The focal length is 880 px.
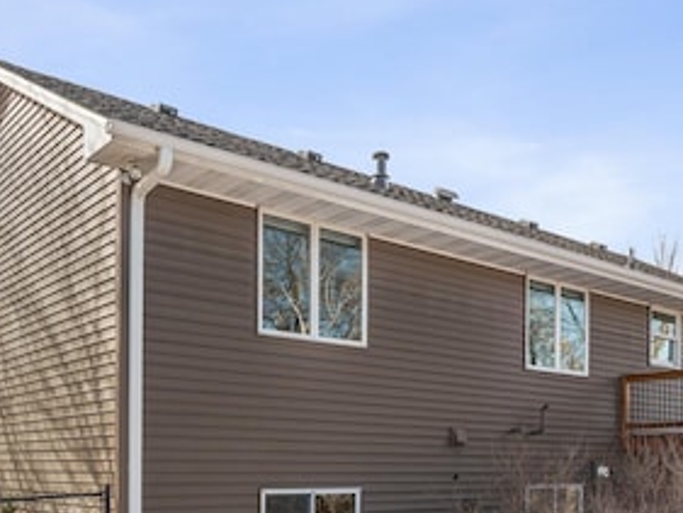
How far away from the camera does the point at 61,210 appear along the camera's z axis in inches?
404

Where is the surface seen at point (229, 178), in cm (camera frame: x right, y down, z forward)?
(-107, -75, 886)

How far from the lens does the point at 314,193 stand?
9.23m

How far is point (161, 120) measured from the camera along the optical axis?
10.8 m

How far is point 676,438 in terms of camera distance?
12.4 meters

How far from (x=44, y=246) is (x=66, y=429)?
2269 mm

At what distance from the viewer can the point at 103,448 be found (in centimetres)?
877

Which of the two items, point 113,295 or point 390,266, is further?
point 390,266

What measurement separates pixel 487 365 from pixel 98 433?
513 cm

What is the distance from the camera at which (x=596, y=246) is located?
17157 mm

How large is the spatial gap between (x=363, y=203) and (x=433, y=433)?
3206 millimetres

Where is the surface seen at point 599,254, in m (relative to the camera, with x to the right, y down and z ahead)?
(4.71, -0.04, 15.77)

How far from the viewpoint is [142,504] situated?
836 cm

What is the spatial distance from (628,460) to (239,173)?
311 inches

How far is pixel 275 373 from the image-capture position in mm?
9461

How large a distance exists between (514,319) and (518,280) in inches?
22.2

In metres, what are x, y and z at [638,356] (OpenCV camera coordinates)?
(4.81, 1.61, 13.85)

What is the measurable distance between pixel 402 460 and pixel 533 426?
2.50m

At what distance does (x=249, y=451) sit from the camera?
9.14m
